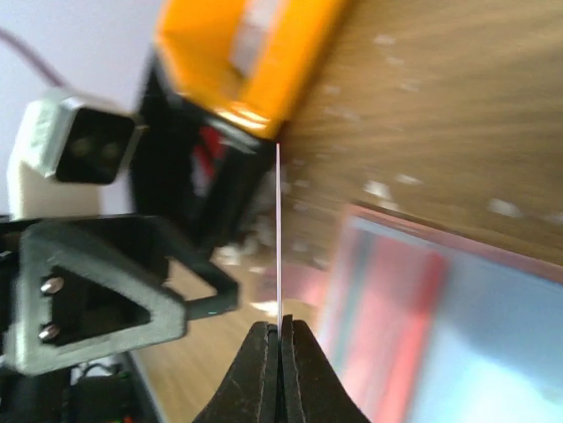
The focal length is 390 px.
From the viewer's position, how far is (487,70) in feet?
0.538

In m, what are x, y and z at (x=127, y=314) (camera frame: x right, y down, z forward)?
(-0.083, 0.056, 0.212)

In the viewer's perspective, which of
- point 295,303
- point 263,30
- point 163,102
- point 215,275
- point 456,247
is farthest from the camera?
point 163,102

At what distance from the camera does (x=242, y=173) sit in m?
0.271

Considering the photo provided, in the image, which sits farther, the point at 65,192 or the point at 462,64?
the point at 65,192

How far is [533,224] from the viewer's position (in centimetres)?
14.0

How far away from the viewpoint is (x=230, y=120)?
25.4 centimetres

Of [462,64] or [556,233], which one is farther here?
[462,64]

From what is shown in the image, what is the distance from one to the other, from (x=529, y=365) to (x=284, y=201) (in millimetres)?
179

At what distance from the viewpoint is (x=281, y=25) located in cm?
23.2

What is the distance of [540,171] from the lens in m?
0.140

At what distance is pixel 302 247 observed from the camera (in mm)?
251

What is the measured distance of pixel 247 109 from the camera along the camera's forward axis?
250mm

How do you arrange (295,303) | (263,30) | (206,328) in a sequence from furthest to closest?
(206,328) > (263,30) > (295,303)

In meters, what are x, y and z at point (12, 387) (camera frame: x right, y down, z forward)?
(-0.276, 0.180, 0.398)

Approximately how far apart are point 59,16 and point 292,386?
765 millimetres

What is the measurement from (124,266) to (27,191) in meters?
0.088

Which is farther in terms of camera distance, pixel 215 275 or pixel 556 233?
pixel 215 275

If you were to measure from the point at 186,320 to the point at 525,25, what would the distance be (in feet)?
0.586

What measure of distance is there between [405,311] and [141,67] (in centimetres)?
69.5

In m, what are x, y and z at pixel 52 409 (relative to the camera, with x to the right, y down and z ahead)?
(-0.239, 0.207, 0.406)

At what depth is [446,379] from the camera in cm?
14.9

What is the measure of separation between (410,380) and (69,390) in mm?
420
